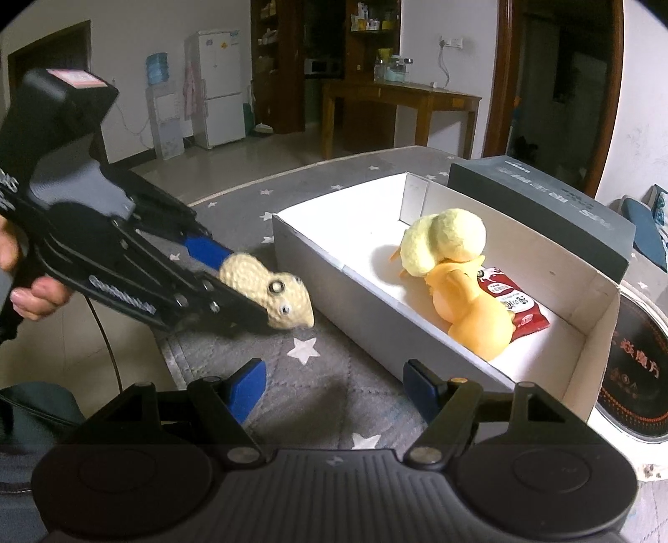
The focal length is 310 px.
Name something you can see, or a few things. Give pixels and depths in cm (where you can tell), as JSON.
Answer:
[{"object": "orange toy", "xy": [472, 317], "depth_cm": 20.0}, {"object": "dark grey box", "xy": [539, 196], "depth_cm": 33.3}, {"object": "red packet", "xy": [514, 305], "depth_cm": 23.3}, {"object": "white box", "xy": [359, 288], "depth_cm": 20.0}, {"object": "round black plate", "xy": [639, 376]}, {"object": "yellow plush chick", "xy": [443, 242], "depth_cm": 24.3}]

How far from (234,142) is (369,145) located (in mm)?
1692

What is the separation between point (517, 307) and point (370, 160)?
478 millimetres

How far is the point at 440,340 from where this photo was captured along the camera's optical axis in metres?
0.16

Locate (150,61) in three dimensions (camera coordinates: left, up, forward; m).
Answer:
(2.030, 2.470, 2.294)

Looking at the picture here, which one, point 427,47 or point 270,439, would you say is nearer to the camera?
point 270,439

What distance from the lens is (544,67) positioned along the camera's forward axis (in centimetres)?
229.5

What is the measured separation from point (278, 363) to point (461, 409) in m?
0.17

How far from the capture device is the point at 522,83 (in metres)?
2.58

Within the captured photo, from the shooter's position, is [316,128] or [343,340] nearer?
[343,340]

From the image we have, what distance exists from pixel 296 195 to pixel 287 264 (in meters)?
0.22

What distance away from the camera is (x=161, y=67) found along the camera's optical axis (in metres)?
2.40

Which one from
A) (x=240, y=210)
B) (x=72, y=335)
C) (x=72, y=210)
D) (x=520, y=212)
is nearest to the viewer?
(x=72, y=210)

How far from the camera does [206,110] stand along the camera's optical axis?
2785 mm

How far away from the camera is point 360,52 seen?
90.30 inches

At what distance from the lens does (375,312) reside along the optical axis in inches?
7.75

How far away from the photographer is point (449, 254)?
0.25m

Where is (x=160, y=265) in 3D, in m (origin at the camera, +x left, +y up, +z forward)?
(0.083, 0.009, 0.132)
